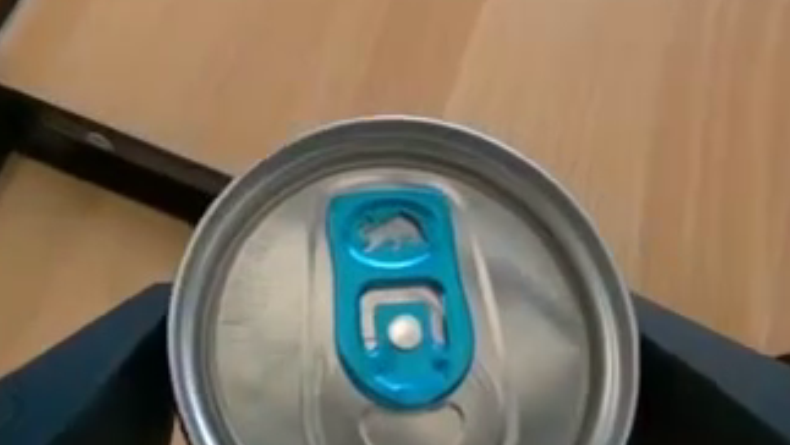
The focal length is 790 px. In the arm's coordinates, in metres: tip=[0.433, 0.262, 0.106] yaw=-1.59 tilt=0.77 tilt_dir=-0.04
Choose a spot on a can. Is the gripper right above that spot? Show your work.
Can: pixel (404, 353)
Spot straight below the gripper: (366, 314)
Error right in the picture ≈ 0.002 m
Error up in the picture ≈ -0.010 m
Picture right, in the arm's axes = (cos(yaw), sin(yaw)) = (cos(-1.59), sin(-1.59)) = (-0.019, -1.000)
Picture up, in the arm's axes = (-sin(yaw), cos(yaw)) = (1.000, -0.019)
Move = error right × picture right + error up × picture up = 0.002 × (-0.019, -1.000) + (-0.010) × (1.000, -0.019) = (-0.010, -0.002) m
New position = tip + move = (0.433, 0.262) + (-0.010, -0.002) = (0.423, 0.260) m
Length of the move = √((-0.010)² + (-0.002)²) = 0.010 m
Lined up (within 0.02 m)? 0.010 < 0.02, so yes
